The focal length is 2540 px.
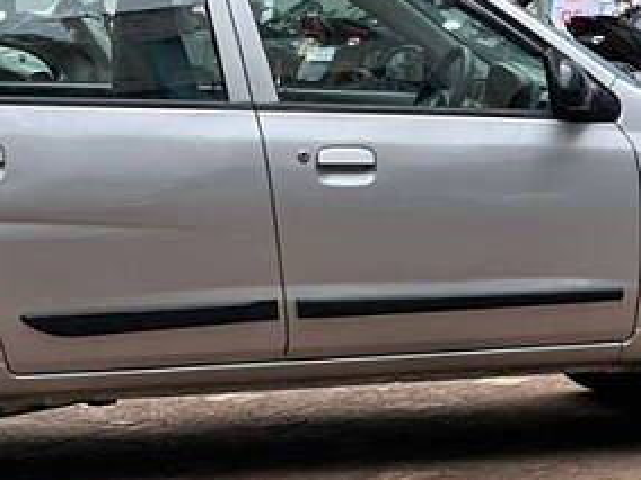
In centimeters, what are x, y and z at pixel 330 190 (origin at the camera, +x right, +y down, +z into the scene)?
(3, -14, 732)

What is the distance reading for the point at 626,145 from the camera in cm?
752

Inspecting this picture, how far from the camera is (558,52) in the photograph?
756 centimetres

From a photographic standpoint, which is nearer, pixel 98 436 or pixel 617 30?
pixel 98 436

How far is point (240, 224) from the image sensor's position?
23.9 ft

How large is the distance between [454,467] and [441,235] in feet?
2.50

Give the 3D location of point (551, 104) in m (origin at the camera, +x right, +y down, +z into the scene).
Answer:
(0.69, -0.40, 7.52)

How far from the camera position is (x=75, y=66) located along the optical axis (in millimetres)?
7314

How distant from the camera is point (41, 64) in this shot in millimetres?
7287

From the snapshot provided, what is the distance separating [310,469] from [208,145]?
3.63 feet

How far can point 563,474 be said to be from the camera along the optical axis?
751cm

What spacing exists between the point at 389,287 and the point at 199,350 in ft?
1.91

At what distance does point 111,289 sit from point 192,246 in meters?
0.26

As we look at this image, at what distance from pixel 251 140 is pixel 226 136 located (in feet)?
0.24

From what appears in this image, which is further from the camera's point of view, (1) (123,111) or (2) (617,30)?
(2) (617,30)

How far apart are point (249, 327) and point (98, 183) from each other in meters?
0.61

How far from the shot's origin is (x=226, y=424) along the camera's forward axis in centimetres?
861

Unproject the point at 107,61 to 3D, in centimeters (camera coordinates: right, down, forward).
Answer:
(-62, -51, 732)

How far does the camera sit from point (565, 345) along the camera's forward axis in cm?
757

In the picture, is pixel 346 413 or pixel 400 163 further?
pixel 346 413

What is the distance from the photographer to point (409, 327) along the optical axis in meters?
7.41

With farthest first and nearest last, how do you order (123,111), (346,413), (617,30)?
1. (617,30)
2. (346,413)
3. (123,111)

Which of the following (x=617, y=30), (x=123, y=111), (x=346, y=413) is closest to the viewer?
(x=123, y=111)
